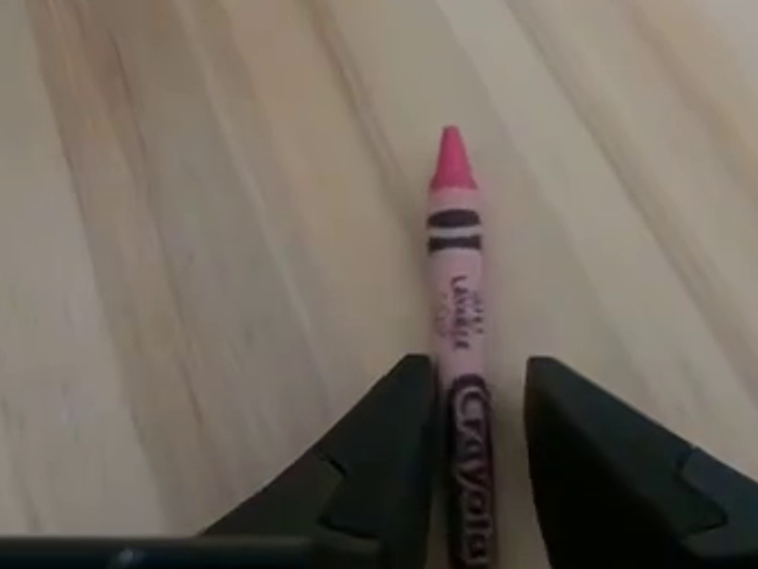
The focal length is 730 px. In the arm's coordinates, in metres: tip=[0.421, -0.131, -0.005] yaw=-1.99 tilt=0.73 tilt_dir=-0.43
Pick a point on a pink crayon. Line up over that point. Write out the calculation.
Pink crayon: at (457, 336)
Going straight down, the gripper lands at: (490, 383)
Offset right in the image ~ -0.005 m
Offset up in the image ~ 0.006 m
Image right, in the arm's axes = (cos(yaw), sin(yaw)) = (cos(-1.99), sin(-1.99)) = (-0.407, -0.913)
Image up, in the arm's axes = (-sin(yaw), cos(yaw)) = (0.913, -0.407)
Move = offset right * image right + offset up * image up = -0.005 * (-0.407, -0.913) + 0.006 * (0.913, -0.407) = (0.008, 0.002) m
Goal = tip + move = (0.421, -0.131) + (0.008, 0.002) = (0.429, -0.129) m
Distance to move = sqrt(0.008**2 + 0.002**2) = 0.008 m
Already lined up (within 0.02 m)? 0.008 < 0.02, so yes
